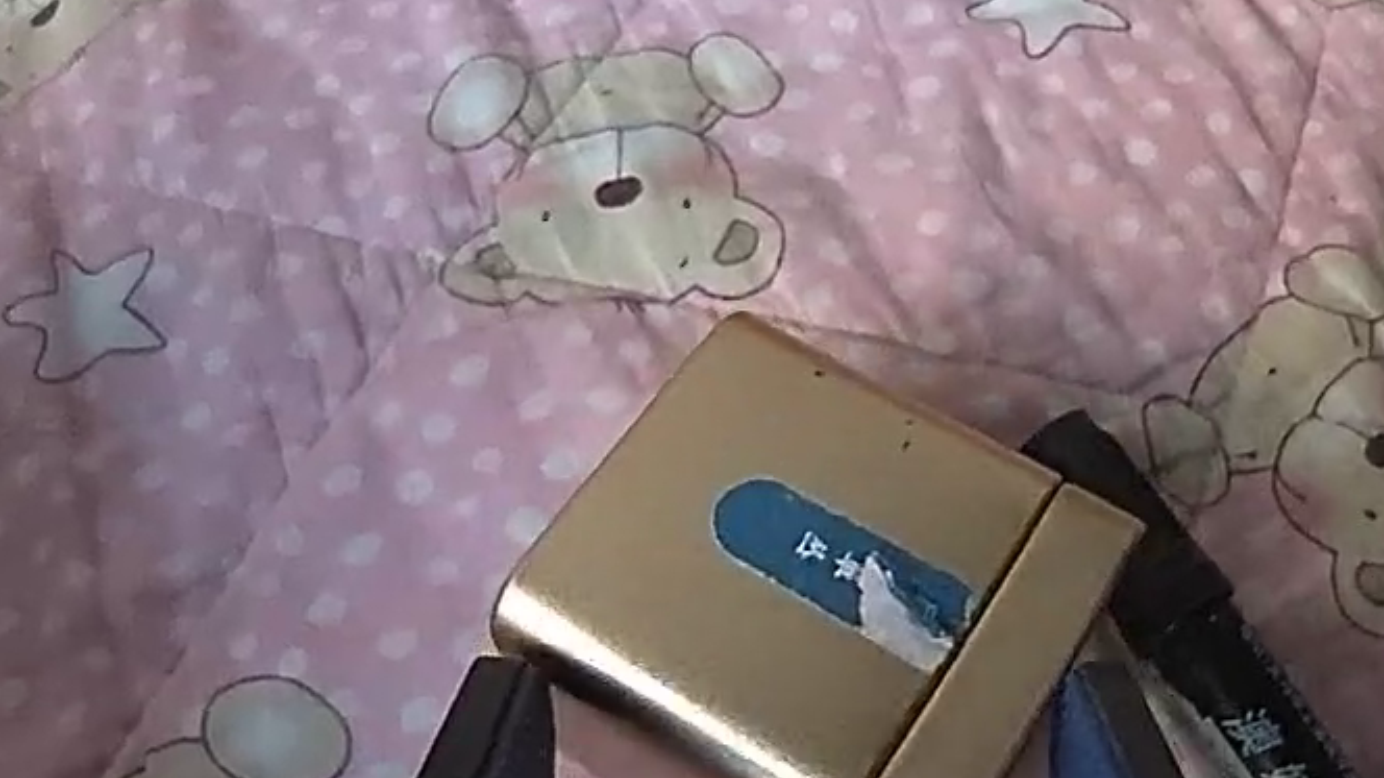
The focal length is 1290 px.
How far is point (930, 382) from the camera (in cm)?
18.9
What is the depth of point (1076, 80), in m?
0.22
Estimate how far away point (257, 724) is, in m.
0.16
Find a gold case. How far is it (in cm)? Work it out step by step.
Location: (809, 603)
Edges: (580, 485), (1018, 744)
Apparent size = √((1018 − 580)² + (744 − 485)²) = 509 px
Actual size ≈ 5.1 cm
Distance = focal length × actual size / apparent size = 1290 × 5.1 / 509 = 12.9 cm
